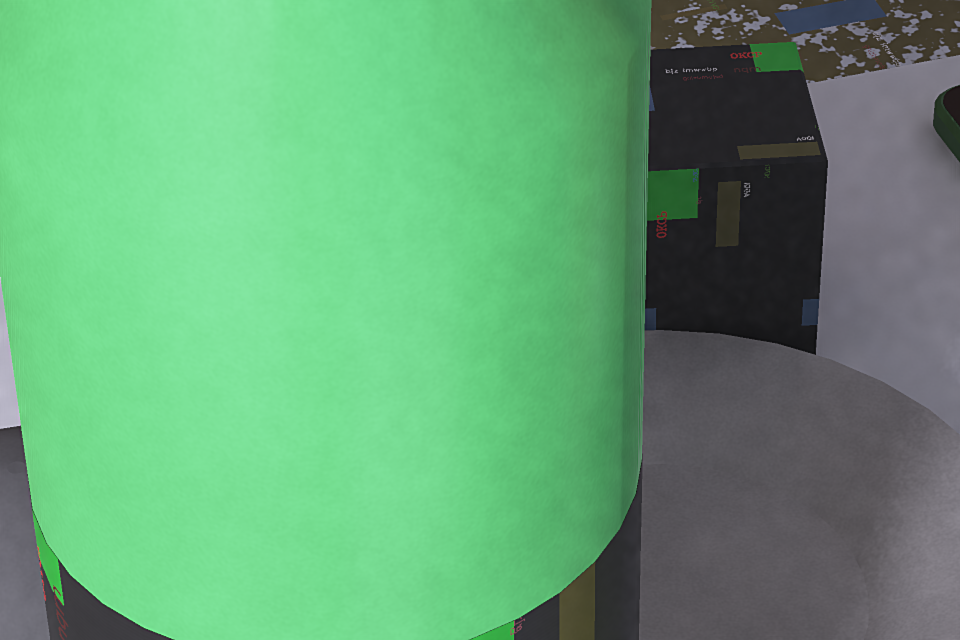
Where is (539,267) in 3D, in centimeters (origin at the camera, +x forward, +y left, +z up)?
(39.2, -0.7, 0.7)

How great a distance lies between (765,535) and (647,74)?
0.882 feet

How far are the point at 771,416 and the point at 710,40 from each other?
4.306 feet

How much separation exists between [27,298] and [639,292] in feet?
0.267

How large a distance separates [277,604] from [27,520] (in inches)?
6.87

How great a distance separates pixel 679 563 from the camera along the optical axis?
0.655 metres

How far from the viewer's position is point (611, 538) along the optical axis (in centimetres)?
43.7

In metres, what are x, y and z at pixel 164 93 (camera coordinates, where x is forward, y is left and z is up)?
(0.372, 0.037, 0.027)

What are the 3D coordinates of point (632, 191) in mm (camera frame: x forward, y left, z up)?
(407, -20, 17)

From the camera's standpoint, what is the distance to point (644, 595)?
64.7 centimetres

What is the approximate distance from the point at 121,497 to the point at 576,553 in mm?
63

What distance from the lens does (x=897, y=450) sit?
66.9cm

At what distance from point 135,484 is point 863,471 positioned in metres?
0.288

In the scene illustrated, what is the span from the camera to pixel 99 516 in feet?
1.371

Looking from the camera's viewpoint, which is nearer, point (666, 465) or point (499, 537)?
point (499, 537)

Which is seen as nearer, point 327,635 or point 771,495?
point 327,635

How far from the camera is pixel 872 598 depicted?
645 millimetres

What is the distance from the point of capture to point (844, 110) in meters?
0.790

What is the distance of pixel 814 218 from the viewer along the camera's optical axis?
68.6 cm

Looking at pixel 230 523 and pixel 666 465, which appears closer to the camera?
pixel 230 523

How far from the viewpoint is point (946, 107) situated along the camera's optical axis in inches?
30.54
